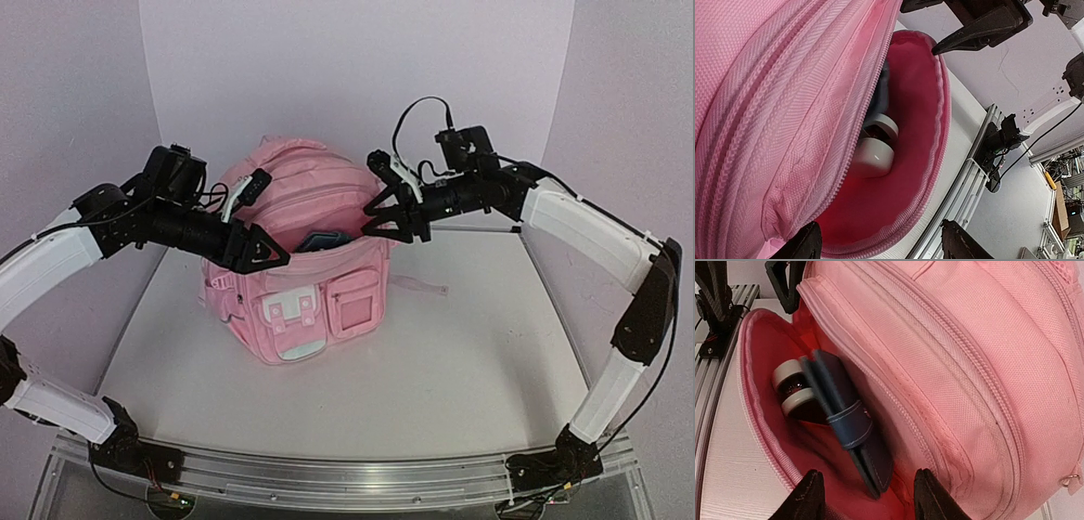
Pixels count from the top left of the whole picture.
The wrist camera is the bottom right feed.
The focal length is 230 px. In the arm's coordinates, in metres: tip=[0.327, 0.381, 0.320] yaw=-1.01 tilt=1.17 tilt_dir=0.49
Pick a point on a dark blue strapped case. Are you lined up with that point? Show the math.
Dark blue strapped case: at (846, 416)
Where the gripper would land if lowered vertically: (839, 513)
Offset right in the picture ≈ -0.013 m (as if seen from straight overhead; perspective puts the point's pixel right of the landing spot)
Offset up in the picture ≈ 0.043 m
Picture right, in the arm's axes = (cos(yaw), sin(yaw)) = (cos(-1.01), sin(-1.01)) = (0.532, -0.847)
Picture up, in the arm's axes = (-sin(yaw), cos(yaw)) = (0.847, 0.532)
Move = offset right × picture right + offset up × picture up = -0.013 × (0.532, -0.847) + 0.043 × (0.847, 0.532) = (0.030, 0.034) m
Target = tip + move = (0.327, 0.381) + (0.030, 0.034) = (0.357, 0.415) m
Distance to move = √(0.030² + 0.034²) = 0.045 m
Lined up (within 0.02 m)? 0.045 ≥ 0.02, so no
